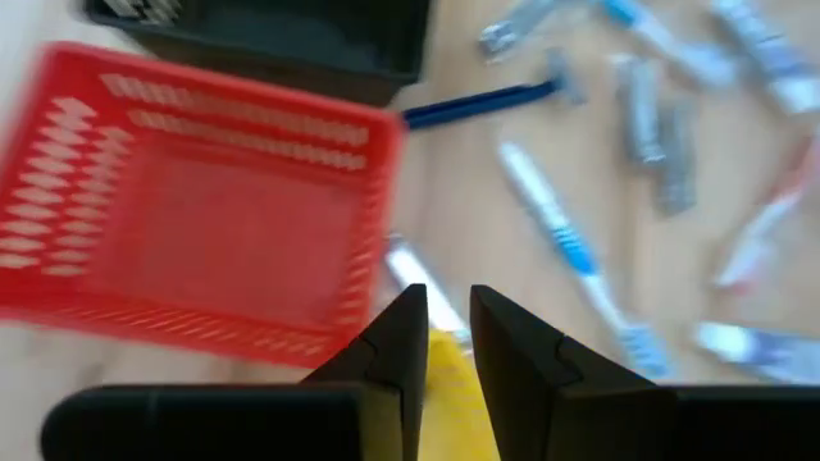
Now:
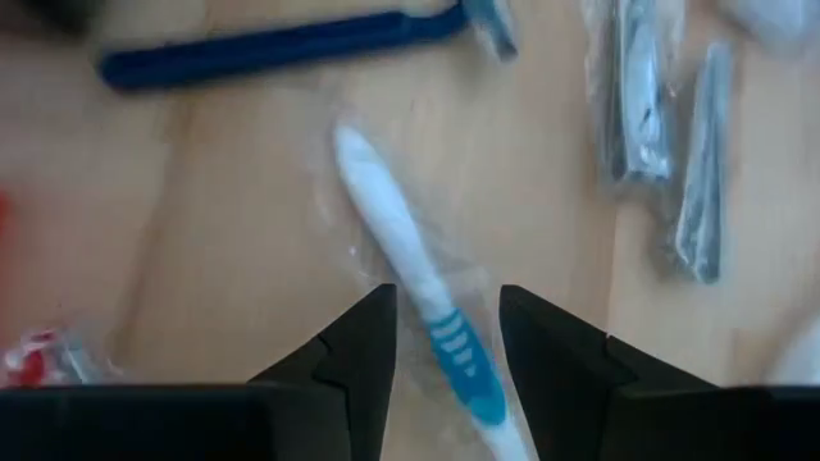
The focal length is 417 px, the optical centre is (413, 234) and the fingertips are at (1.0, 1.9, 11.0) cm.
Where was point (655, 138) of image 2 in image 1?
[652, 142]
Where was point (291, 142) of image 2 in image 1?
[479, 150]
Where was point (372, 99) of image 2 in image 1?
[512, 128]
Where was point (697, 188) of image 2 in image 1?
[675, 165]
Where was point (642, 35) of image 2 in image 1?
[640, 90]
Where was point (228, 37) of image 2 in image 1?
[445, 103]
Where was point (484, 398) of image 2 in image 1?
[585, 261]
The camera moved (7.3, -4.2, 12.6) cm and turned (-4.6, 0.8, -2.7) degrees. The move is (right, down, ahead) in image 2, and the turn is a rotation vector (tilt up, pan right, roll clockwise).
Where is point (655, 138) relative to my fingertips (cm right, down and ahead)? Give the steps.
Same point in image 1: (652, 142)
Lens distortion: small, but there's too little parallax to triangulate reliably
Depth by eye ≈ 12.7 cm
Right of the camera = (x − centre x) × depth / focal length = (655 − 413) × 12.7 / 417 = 7.4 cm
Down from the camera = (y − centre y) × depth / focal length = (138 − 234) × 12.7 / 417 = -2.9 cm
From the fingertips = (right, down, depth) − fingertips = (7.4, -2.9, 12.7) − (1.0, 1.9, 11.0) = (6.4, -4.8, 1.7) cm
If I closed now, would that point be between the fingertips? no
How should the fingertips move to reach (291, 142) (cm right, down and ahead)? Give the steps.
Same point in image 1: (479, 150)
Lens distortion: small
With the camera's turn undone = (479, 150) rotated by (4.6, -0.8, 2.7) degrees = (479, 118)
Shift in x = 479 − 291 = 188 px
Pixels from centre = 479 − 413 = 66 px
Depth = (focal length × move right − pixels from centre × move ahead) / shift = (417 × 7.3 − 66 × 12.6) / 188 = (3044.1 − 831.6) / 188 = 2212.5 / 188 = 11.8 cm
Right of the camera = (x − centre x) × depth / focal length = (291 − 413) × 11.8 / 417 = -3.5 cm
Down from the camera = (y − centre y) × depth / focal length = (142 − 234) × 11.8 / 417 = -2.6 cm
From the fingertips = (right, down, depth) − fingertips = (-3.5, -2.6, 11.8) − (1.0, 1.9, 11.0) = (-4.5, -4.5, 0.8) cm
If I closed now, would that point be between the fingertips? no
